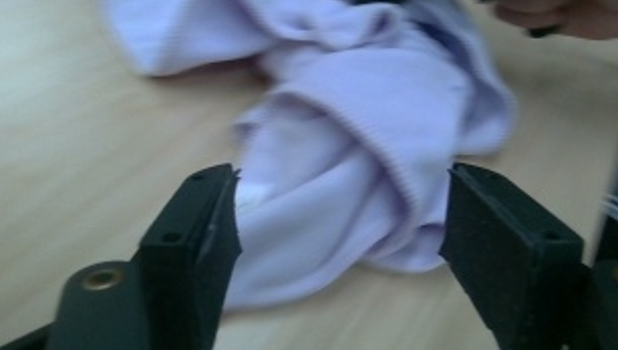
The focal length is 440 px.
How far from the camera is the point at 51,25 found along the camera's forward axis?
28.0cm

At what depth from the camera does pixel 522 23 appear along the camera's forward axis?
0.920ft

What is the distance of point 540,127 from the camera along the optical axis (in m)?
0.31

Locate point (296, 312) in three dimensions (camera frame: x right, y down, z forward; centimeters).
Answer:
(-0.5, 6.0, 19.2)

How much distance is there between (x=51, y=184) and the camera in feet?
0.68

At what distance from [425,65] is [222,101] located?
0.398 ft

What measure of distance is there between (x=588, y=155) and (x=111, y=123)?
0.31 m

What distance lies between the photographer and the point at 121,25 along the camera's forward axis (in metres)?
0.29

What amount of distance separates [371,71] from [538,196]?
0.14 metres

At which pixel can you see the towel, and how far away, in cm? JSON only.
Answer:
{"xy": [347, 117], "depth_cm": 18.9}

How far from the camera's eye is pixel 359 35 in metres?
0.23

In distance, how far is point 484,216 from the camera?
8.3cm

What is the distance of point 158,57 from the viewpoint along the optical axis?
269 millimetres

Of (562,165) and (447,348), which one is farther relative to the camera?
(562,165)

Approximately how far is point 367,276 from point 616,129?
248 millimetres

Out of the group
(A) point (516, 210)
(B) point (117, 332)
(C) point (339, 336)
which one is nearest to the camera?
(B) point (117, 332)

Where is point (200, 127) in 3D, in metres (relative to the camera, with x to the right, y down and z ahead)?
(-0.063, -0.027, 0.250)

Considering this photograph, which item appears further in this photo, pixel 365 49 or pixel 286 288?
pixel 365 49
